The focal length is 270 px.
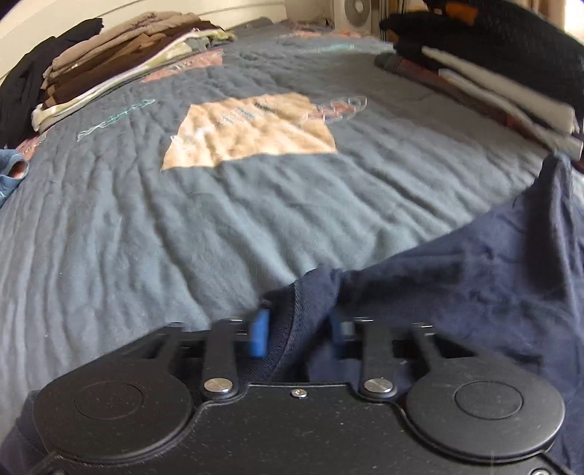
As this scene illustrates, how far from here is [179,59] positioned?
25.19 inches

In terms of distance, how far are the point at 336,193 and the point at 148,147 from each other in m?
0.25

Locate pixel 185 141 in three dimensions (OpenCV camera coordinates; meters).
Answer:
(-0.134, -0.118, 0.290)

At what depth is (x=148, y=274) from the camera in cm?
17.1

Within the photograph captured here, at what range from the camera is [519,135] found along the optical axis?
285 mm

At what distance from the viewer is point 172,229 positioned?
19.8cm

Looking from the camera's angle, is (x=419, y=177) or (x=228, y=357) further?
(x=419, y=177)

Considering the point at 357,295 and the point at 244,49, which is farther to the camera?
the point at 244,49

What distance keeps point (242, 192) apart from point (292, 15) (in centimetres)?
148.0

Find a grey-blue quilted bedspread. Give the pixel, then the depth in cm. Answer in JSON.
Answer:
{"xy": [181, 226], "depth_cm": 19.9}

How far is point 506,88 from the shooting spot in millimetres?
292

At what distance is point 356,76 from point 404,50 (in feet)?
0.47

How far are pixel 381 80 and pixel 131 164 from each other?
407mm

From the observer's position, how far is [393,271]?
0.15 metres

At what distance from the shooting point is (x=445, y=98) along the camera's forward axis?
14.05 inches

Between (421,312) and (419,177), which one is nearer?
(421,312)

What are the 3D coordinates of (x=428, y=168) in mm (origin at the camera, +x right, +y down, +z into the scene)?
(122, -69, 231)

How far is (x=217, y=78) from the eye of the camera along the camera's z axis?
18.27 inches
